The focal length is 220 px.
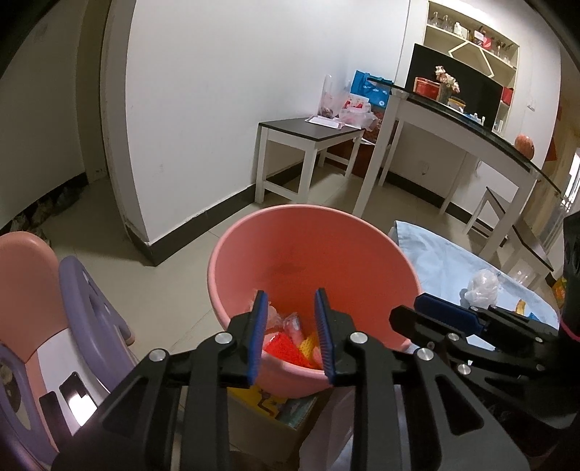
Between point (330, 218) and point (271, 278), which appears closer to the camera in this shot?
point (330, 218)

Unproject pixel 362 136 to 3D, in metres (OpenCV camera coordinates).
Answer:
(0.556, -0.804, 1.546)

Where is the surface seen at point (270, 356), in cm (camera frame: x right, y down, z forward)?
(-1.4, 8.2, 14.0)

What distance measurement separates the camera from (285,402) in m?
0.296

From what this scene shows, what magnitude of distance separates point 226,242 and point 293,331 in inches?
8.17

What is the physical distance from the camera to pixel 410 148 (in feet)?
5.189

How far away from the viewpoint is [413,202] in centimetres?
163.4

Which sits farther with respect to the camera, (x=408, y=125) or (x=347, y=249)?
(x=408, y=125)

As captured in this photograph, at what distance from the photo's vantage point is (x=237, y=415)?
0.425 metres

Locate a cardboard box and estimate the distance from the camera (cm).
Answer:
(268, 413), 27.7 cm

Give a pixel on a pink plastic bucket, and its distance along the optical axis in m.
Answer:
[312, 254], 0.338 m

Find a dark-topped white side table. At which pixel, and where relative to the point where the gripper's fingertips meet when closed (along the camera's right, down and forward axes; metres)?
[308, 141], offset (0.076, -0.451, 0.760)

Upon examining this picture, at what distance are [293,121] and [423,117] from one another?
73.1 centimetres

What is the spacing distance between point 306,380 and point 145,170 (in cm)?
72.3

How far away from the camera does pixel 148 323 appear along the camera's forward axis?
59.7cm

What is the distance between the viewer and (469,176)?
139.2 cm

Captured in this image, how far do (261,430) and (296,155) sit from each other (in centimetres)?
151.6

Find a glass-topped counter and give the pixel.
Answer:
(471, 127)

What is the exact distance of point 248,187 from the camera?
1142 millimetres

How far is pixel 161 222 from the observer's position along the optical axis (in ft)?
2.419

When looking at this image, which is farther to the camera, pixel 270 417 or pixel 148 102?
pixel 148 102
